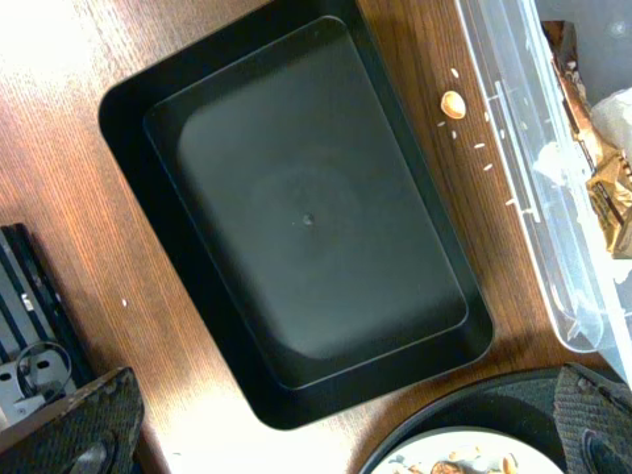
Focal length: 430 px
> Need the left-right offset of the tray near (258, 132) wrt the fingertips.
3 in left
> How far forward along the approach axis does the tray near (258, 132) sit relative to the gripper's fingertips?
10 in
